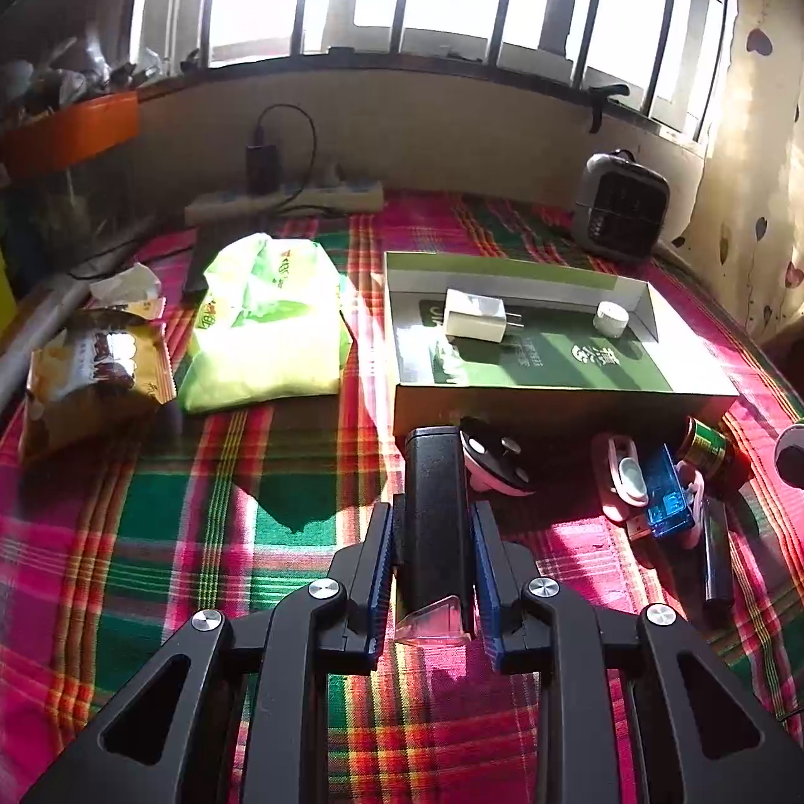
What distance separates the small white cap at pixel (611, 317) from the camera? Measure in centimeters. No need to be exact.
28 centimeters
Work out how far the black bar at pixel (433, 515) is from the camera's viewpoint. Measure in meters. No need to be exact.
0.11 meters
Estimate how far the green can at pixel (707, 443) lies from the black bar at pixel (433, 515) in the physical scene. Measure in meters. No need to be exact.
0.18 meters
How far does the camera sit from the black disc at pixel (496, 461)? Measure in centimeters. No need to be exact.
17 centimeters
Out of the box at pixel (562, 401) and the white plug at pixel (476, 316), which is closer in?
The box
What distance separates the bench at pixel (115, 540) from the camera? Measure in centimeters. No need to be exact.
13 centimeters
